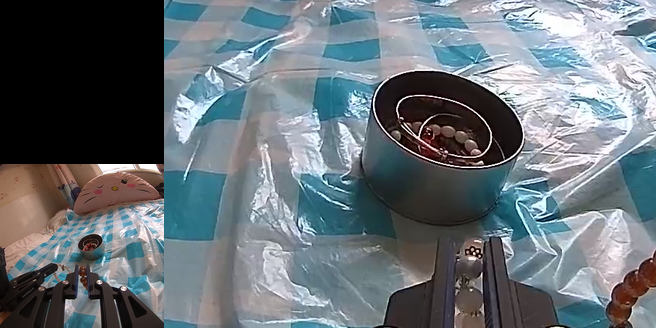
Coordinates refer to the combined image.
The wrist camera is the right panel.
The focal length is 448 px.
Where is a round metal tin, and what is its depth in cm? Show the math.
Pixel: (426, 191)
Edges: (367, 129), (511, 168)
Apparent span = √((511 - 367)² + (168 - 129)²) = 149 px
True span ≈ 8.7 cm
Distance from the camera = focal length · true span / apparent span = 448 · 8.7 / 149 = 26.2 cm
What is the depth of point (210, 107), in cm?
30.3
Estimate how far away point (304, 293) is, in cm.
19.4
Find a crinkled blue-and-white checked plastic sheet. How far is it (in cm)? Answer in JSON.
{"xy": [610, 74], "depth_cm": 44.2}
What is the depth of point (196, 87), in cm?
31.2
